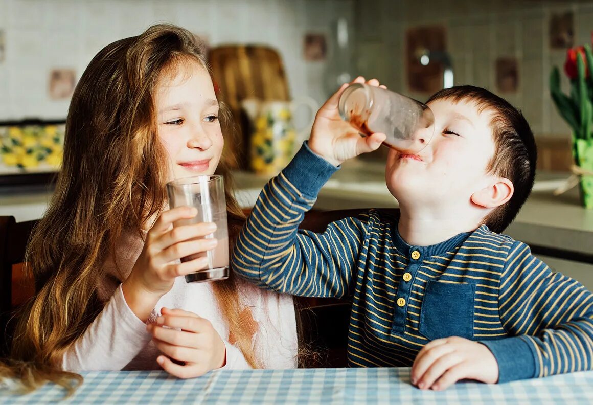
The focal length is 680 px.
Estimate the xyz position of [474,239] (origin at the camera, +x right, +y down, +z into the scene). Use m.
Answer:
(0.26, 0.05, 1.00)

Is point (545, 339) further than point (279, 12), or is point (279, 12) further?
point (279, 12)

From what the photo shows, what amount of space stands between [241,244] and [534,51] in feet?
5.96

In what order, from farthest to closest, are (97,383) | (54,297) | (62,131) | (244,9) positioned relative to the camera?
(244,9) → (62,131) → (54,297) → (97,383)

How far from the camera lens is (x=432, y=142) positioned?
1001mm

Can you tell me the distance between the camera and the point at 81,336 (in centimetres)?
99

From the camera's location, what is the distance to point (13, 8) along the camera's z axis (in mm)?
2369

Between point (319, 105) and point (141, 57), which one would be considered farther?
point (319, 105)

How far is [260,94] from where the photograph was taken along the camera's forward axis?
8.83ft

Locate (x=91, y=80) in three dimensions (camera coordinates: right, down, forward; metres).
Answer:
(-0.36, -0.21, 1.18)

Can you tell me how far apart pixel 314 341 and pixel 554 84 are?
35.5 inches

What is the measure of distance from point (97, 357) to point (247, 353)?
0.28m

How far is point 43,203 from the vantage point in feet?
6.36

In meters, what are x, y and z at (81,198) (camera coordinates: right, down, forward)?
(-0.37, -0.01, 1.16)

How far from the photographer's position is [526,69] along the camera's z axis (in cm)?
246

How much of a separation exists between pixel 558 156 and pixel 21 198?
1.75 meters

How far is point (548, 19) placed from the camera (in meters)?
2.39

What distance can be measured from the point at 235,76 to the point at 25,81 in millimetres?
769

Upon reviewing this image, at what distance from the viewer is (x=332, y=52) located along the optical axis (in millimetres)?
3053

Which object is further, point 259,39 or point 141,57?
point 259,39

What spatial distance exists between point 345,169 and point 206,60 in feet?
4.46

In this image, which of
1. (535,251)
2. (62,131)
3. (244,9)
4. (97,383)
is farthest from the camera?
(244,9)

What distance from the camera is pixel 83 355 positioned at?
957mm
